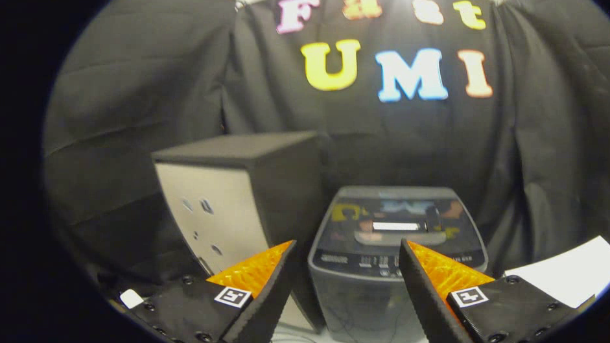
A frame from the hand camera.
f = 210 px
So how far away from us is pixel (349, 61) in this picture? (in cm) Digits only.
97.3
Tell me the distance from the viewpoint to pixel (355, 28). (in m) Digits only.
0.905
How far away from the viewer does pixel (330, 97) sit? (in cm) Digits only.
105.3
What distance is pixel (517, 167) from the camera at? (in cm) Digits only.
70.3
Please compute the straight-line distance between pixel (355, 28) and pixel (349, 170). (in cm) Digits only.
93.0
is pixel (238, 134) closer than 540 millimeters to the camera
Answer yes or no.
no
